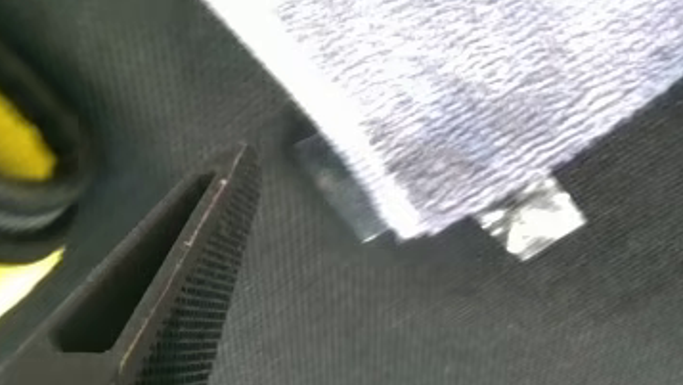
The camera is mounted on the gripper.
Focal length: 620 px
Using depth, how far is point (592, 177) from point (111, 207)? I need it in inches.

roughly 4.3 in

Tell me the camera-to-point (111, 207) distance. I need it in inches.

5.9 in.

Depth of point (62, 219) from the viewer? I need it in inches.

Around 5.4 in.

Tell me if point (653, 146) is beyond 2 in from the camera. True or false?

true

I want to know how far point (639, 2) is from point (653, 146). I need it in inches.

The distance is about 1.2 in.

